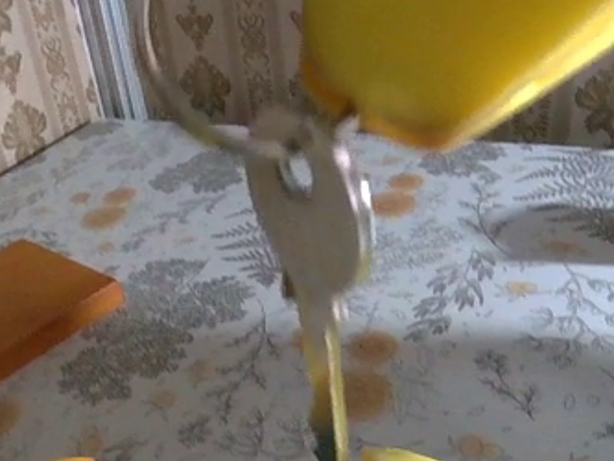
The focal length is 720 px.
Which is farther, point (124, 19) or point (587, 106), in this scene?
point (124, 19)

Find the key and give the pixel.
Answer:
(319, 244)

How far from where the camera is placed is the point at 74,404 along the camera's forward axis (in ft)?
1.296

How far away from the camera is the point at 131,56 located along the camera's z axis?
0.806 m

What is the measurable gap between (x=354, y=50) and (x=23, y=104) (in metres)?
0.759

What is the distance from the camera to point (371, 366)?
40.7cm

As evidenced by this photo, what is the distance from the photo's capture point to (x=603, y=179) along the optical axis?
1.887ft

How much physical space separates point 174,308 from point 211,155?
257mm

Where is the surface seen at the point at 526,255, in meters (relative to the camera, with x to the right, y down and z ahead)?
(0.142, 0.016, 0.494)

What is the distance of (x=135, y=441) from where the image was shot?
0.367m

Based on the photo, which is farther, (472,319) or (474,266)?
(474,266)

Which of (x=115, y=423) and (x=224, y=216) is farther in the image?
(x=224, y=216)

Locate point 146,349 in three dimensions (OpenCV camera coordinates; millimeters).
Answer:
(-99, 73, 435)

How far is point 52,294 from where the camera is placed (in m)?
0.468

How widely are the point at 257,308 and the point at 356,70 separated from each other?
41.2cm

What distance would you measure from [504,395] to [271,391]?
0.393ft

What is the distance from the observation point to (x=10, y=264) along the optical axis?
0.508m

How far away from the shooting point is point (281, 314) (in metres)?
0.458
